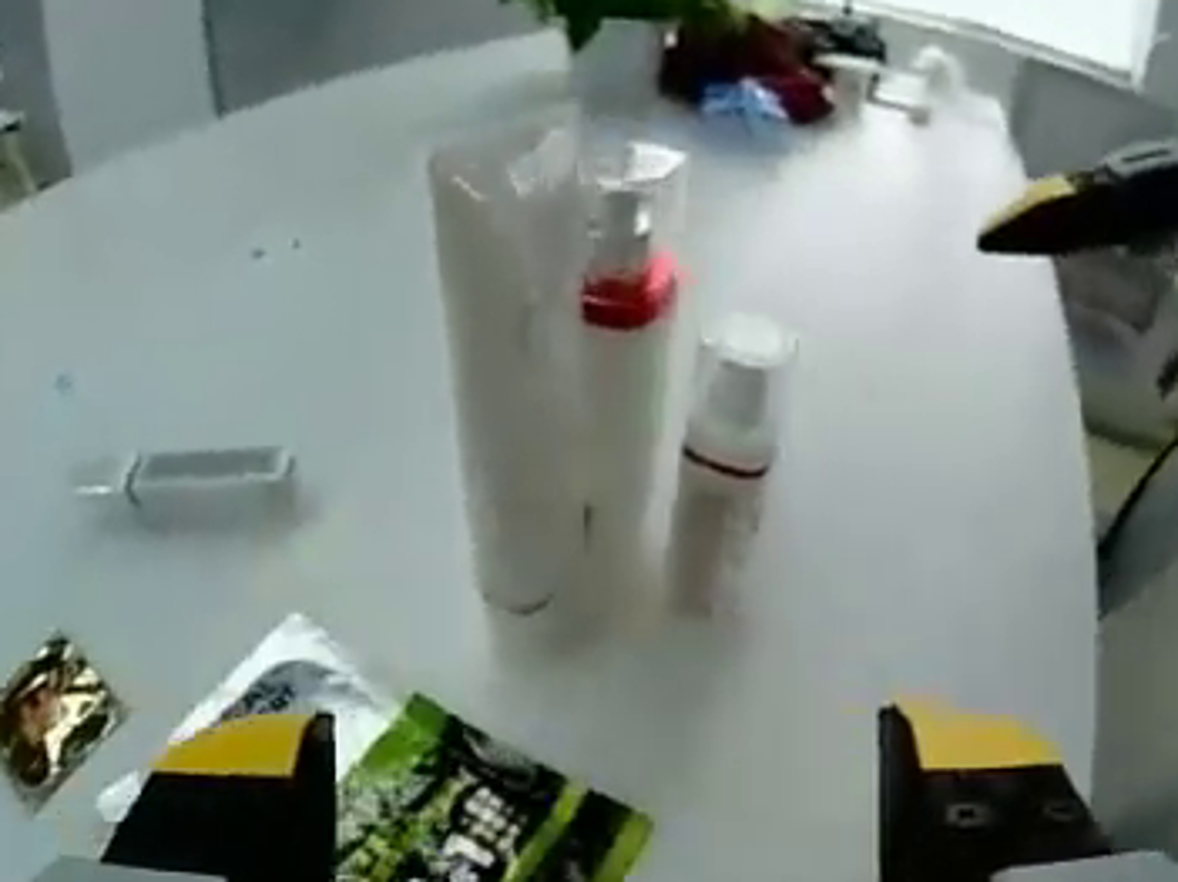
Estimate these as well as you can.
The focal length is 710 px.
Q: If you stood facing the lens, would the small white bottle at x=729, y=451 be on your right compared to the tall white squeeze tube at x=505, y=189?
(A) no (B) yes
A: A
Q: If the gold packet at x=58, y=709 tows the tall white squeeze tube behind it, which way is the pair heading in the image, right or left?
(A) left (B) right
A: A
Q: Treating the image as a 2D array with row 0 at the bottom, is the gold packet at x=58, y=709 in a higher-numbered row than the tall white squeeze tube?
(A) yes (B) no
A: B
Q: If y increases upward from the bottom of the image, is the y of the gold packet at x=58, y=709 minus the y of the tall white squeeze tube negative or positive?
(A) negative (B) positive
A: A
Q: Assuming the lens faces north, is the small white bottle at x=729, y=451 east or west of the gold packet at x=58, y=709?
(A) west (B) east
A: B
